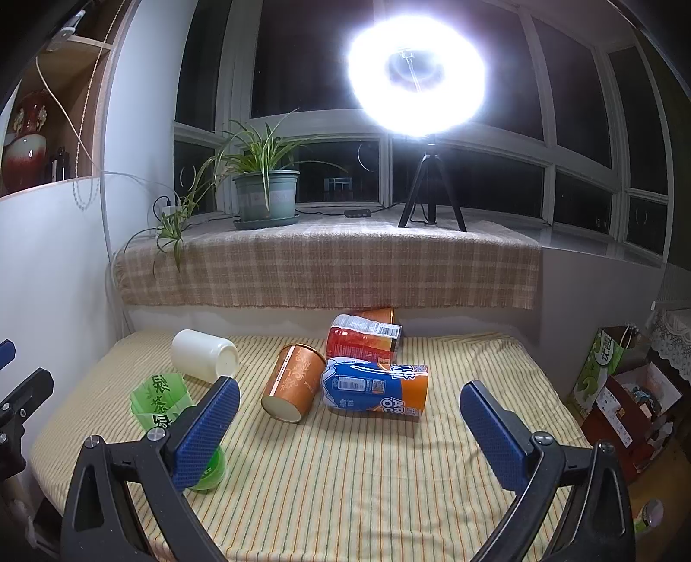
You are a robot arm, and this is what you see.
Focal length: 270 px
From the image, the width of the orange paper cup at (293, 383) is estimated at 59 millimetres.
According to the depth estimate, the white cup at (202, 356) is 334 millimetres from the camera.
